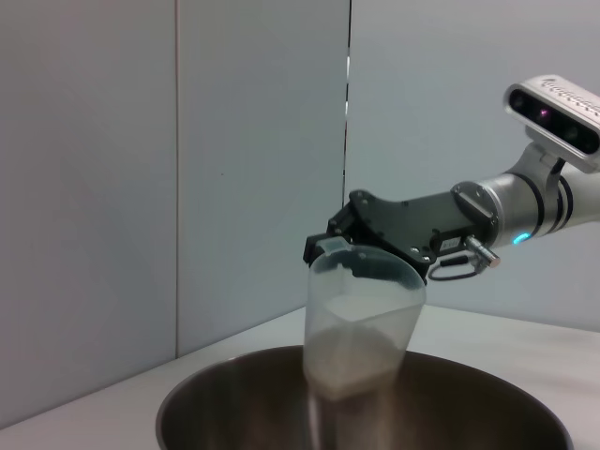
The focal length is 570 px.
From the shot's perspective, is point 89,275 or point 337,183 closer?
point 89,275

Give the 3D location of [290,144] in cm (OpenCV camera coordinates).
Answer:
(-0.5, -11.7, 80.8)

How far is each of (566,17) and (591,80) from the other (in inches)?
3.62

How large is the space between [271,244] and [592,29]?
1.694 ft

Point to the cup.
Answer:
(361, 314)

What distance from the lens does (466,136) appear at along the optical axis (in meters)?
0.863

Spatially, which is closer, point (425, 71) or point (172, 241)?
point (172, 241)

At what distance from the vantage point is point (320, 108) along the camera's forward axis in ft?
2.867

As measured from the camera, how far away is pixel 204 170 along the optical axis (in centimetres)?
65.4

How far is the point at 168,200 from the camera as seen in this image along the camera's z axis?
0.608 metres

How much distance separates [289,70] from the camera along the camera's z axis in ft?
2.592

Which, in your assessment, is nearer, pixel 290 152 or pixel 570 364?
pixel 570 364

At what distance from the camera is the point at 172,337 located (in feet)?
2.066

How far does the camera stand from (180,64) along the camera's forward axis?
23.90 inches

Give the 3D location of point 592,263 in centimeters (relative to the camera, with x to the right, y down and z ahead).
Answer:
(41.4, 5.0, 79.8)

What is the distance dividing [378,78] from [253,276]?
397 millimetres

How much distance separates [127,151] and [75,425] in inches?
9.87

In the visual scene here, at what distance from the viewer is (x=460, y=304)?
0.896 m
